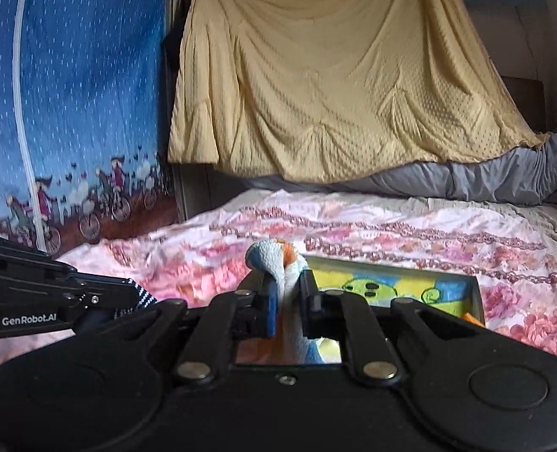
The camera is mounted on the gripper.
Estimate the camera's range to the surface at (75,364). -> 6 centimeters
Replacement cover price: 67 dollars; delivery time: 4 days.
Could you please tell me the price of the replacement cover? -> The replacement cover costs 67 dollars.
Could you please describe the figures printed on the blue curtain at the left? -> The blue curtain is printed with people riding bicycles.
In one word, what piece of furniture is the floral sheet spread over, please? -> Bed
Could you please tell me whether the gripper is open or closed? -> The gripper is closed around a piece of cloth.
